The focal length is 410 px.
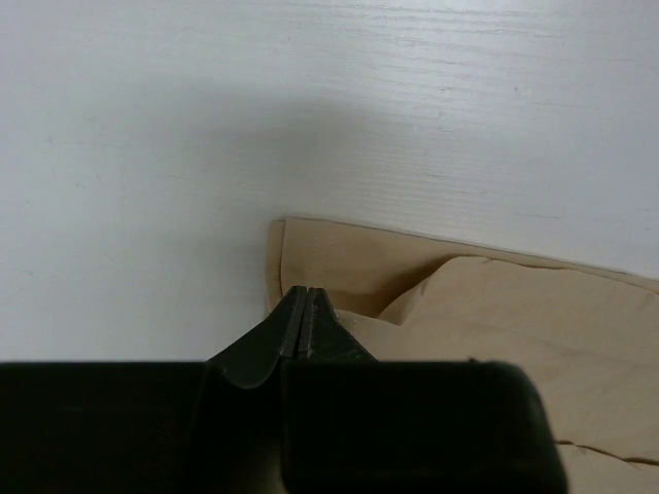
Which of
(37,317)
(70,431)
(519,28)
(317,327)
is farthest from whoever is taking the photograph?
(37,317)

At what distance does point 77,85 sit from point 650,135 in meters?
0.238

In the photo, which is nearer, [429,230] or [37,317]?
[429,230]

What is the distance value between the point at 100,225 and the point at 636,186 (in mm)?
246

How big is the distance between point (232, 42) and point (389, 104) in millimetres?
67

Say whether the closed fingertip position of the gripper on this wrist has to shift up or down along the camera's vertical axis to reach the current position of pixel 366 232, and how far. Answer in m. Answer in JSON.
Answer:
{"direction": "up", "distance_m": 0.025}

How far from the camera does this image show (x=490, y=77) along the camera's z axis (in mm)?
158

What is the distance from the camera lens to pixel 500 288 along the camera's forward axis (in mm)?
192

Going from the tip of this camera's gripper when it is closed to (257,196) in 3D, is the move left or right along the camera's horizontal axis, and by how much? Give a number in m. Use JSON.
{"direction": "left", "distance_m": 0.024}

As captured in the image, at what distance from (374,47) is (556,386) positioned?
193 millimetres

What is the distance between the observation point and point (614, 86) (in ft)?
0.517

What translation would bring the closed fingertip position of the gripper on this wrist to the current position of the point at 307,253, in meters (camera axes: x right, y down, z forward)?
(-0.001, -0.015, 0.043)

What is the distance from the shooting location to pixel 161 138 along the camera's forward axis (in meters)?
0.174

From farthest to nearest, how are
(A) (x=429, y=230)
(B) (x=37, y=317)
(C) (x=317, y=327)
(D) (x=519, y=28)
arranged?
(B) (x=37, y=317) > (A) (x=429, y=230) > (D) (x=519, y=28) > (C) (x=317, y=327)

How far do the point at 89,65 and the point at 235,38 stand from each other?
0.202 feet

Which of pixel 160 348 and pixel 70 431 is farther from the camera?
pixel 160 348

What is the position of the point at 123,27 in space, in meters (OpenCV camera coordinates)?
(-0.077, -0.087, 0.156)

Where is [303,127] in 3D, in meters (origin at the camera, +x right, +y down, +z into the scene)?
(-0.008, -0.052, 0.170)

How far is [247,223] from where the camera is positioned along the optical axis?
0.624 feet

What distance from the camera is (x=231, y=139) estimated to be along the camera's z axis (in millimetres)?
173

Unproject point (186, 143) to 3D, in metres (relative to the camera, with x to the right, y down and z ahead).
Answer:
(-0.058, -0.047, 0.175)

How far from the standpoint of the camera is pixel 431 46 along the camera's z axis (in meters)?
0.154

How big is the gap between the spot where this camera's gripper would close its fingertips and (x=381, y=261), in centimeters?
5.6

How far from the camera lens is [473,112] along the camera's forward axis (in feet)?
0.539

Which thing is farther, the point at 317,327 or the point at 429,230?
the point at 429,230

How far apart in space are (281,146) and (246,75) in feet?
0.102

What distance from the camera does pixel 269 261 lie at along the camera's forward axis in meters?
0.198
